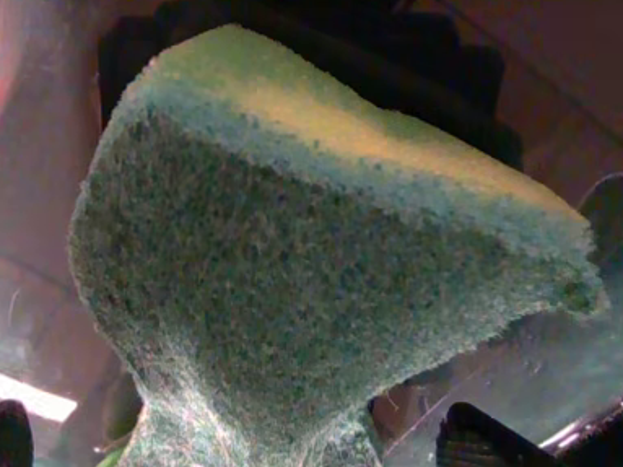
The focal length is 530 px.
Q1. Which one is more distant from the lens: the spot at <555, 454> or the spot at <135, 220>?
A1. That would be the spot at <555, 454>.

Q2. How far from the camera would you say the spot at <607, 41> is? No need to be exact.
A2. Looks like 80 millimeters.

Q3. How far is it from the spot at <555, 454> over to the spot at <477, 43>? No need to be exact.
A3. I'd say 101 millimeters.

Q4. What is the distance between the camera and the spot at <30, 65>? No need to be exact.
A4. Roughly 77 millimeters from the viewpoint.

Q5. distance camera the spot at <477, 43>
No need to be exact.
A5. Maybe 79 millimeters.

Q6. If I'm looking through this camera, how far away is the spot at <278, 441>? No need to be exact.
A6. The spot at <278, 441> sits about 84 millimeters away.

